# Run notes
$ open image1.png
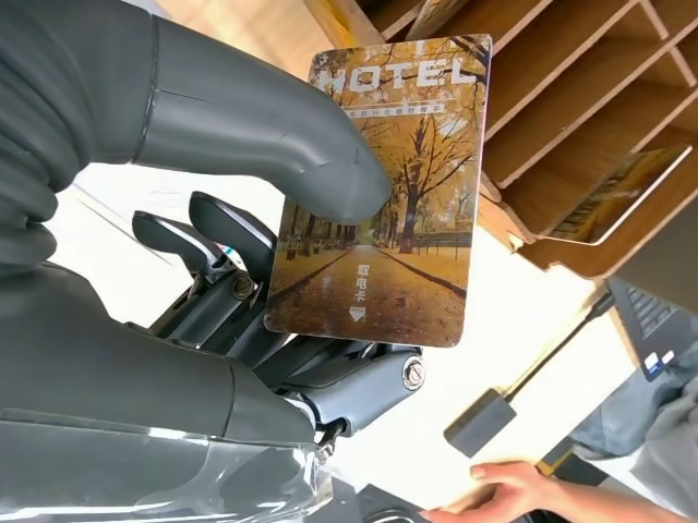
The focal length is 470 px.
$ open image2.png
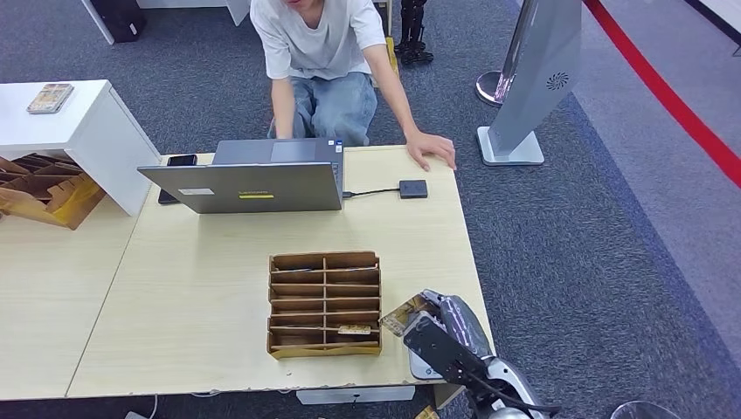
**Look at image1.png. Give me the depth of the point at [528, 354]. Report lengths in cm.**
44.2 cm.

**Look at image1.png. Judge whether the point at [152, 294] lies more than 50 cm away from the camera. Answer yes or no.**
No.

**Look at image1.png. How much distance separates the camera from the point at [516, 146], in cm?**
20.2 cm.

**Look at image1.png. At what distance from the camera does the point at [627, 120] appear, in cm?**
20.9 cm.

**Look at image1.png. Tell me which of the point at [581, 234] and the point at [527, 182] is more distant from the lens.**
The point at [527, 182].

